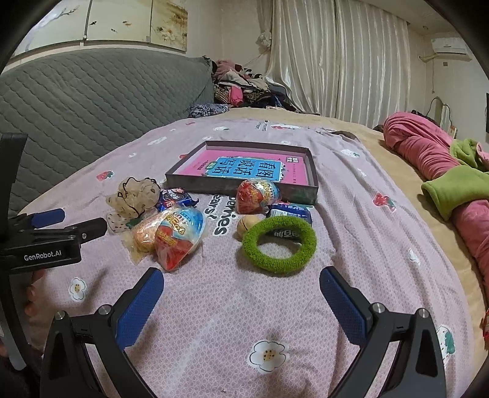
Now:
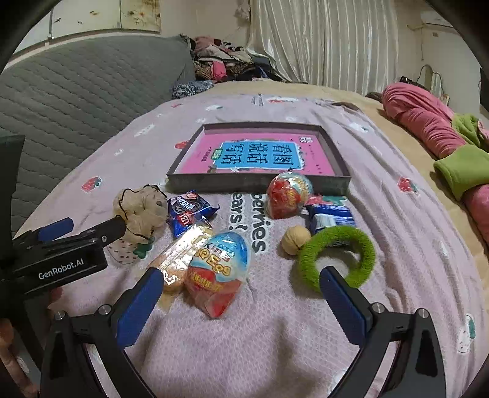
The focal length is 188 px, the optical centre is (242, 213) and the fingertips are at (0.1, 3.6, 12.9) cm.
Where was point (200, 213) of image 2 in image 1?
[182, 202]
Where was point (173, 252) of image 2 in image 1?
[152, 220]
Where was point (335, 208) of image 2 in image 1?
[292, 208]
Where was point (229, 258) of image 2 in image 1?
[186, 222]
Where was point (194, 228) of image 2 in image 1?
[172, 208]
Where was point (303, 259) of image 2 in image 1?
[245, 235]
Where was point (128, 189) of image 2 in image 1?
[132, 178]
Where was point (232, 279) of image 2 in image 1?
[184, 239]
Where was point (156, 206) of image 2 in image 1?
[150, 192]
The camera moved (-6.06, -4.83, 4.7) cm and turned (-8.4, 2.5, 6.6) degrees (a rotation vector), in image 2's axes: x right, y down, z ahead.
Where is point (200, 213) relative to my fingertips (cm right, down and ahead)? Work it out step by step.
Match in image 1: (182, 202)
Lens distortion: small
Without the rotation = (182, 202) rotated by (8.4, -2.5, -6.6) degrees = (169, 181)
Shift in y = 181 - 213 = -32 px
Pixels from centre = 181 - 213 = -32 px
Depth = (focal length · move down - pixels from centre · move ahead) / shift = (188 · (-4.83) - (-32) · 4.7) / (-32) = (-908.04 - (-150.4)) / (-32) = -757.64 / (-32) = 23.7 cm
Right of the camera = (x - centre x) · depth / focal length = (200 - 242) · 23.7 / 188 = -5.3 cm
Down from the camera = (y - centre y) · depth / focal length = (213 - 213) · 23.7 / 188 = 0.0 cm
Offset = (right, down, depth) - fingertips = (-5.3, 0.0, 23.7) - (0.1, 3.6, 12.9) = (-5.4, -3.6, 10.8) cm
Between the fingers? no
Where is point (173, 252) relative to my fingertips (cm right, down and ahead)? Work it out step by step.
Match in image 1: (152, 220)
Lens distortion: small
Without the rotation = (152, 220) rotated by (8.4, -2.5, -6.6) degrees = (141, 203)
Shift in y = 203 - 252 = -49 px
Pixels from centre = 203 - 213 = -10 px
Depth = (focal length · move down - pixels from centre · move ahead) / shift = (188 · (-4.83) - (-10) · 4.7) / (-49) = (-908.04 - (-47)) / (-49) = -861.04 / (-49) = 17.6 cm
Right of the camera ≈ -6.9 cm
Down from the camera ≈ 3.8 cm
Offset = (right, down, depth) - fingertips = (-6.9, 3.8, 17.6) - (0.1, 3.6, 12.9) = (-7.0, 0.2, 4.7) cm
Between the fingers? no
